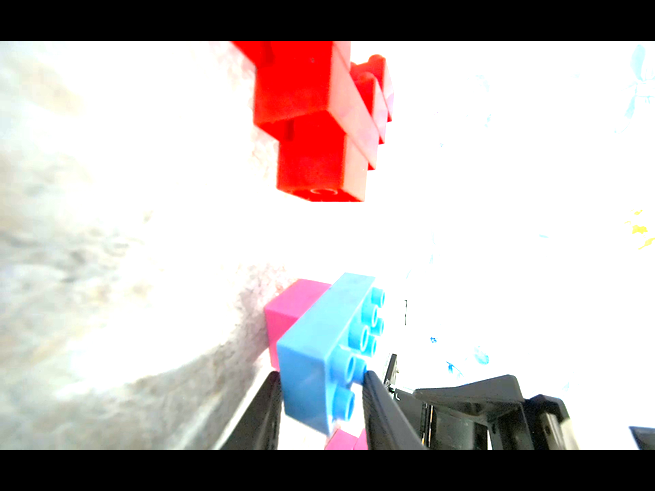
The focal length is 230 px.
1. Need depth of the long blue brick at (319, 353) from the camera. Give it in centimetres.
About 7.3 cm
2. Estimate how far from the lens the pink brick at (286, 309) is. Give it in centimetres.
About 9.5 cm
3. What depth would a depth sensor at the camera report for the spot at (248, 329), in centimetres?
About 8.9 cm
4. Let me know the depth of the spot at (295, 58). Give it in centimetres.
About 7.2 cm
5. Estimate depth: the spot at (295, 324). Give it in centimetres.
About 8.5 cm
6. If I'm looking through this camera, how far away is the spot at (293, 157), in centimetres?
About 9.2 cm
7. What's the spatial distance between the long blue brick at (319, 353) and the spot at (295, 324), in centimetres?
About 1.6 cm
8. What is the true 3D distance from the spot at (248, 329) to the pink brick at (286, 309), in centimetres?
About 1.6 cm
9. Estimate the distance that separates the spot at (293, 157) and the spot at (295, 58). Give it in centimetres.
About 3.0 cm
